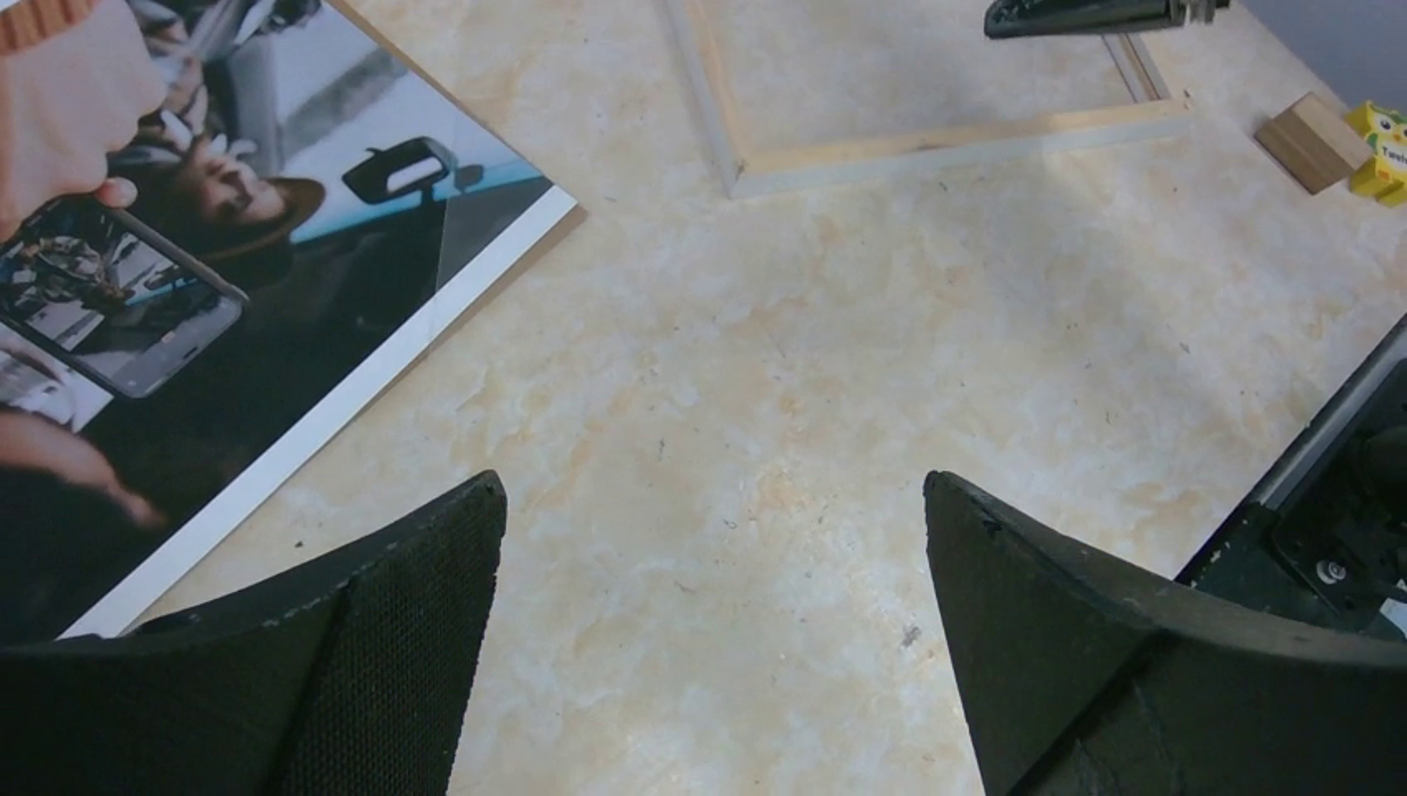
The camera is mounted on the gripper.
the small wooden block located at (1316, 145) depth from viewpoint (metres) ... 0.489
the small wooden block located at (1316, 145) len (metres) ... 0.060
